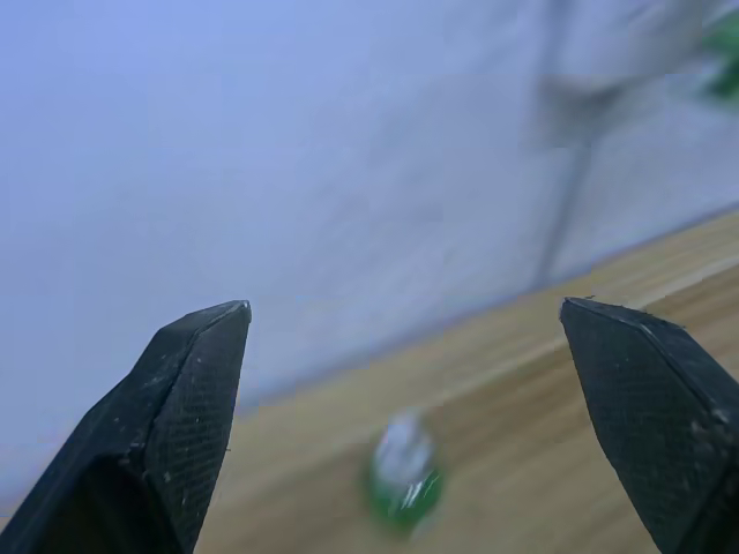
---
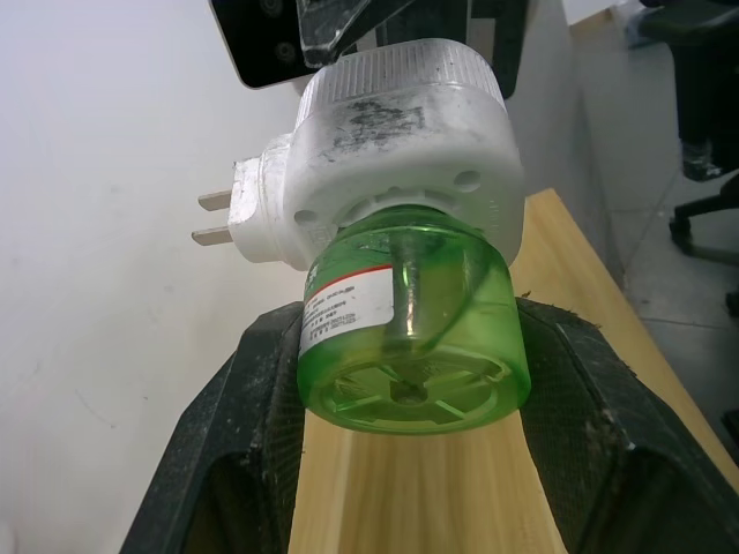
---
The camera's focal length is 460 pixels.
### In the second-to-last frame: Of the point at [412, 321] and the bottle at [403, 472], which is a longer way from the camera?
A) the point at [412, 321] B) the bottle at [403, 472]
A)

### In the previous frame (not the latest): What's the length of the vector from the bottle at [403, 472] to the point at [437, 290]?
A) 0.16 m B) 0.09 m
A)

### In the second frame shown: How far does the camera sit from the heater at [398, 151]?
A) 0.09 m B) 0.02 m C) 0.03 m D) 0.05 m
A)

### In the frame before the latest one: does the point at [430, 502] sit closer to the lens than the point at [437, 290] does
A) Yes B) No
A)

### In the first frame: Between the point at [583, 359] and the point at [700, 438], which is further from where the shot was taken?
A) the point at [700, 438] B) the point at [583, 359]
B)

